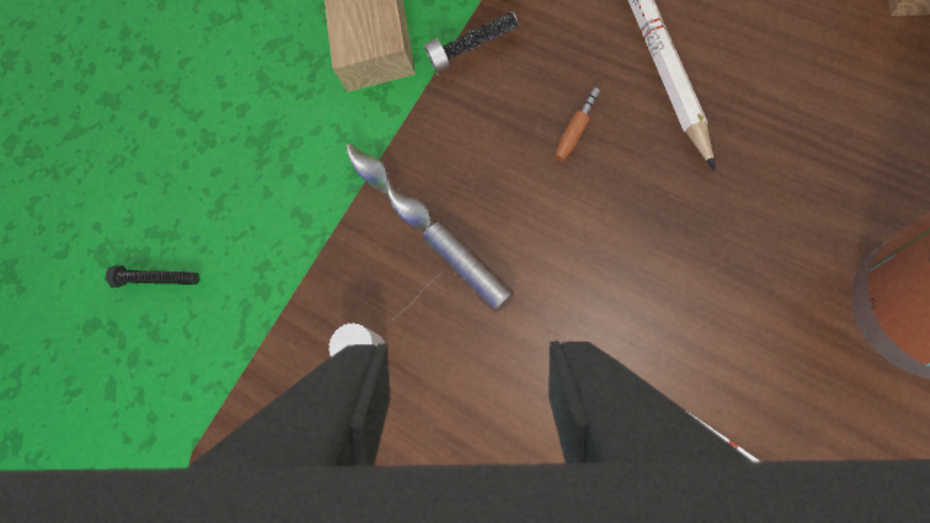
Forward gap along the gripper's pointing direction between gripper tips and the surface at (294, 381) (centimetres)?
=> Along the gripper's pointing direction, the surface at (294, 381) lies ahead of the fingertips by 12.9 cm.
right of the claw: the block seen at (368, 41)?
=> No
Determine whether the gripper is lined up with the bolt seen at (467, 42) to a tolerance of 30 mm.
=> No
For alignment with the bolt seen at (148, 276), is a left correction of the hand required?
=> Yes
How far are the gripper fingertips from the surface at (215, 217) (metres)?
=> The gap from the gripper tips to the surface at (215, 217) is around 0.217 m.
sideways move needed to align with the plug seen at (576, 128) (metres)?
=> Relative to the jaws, the side-to-side position of the plug seen at (576, 128) is 0.046 m to the right.
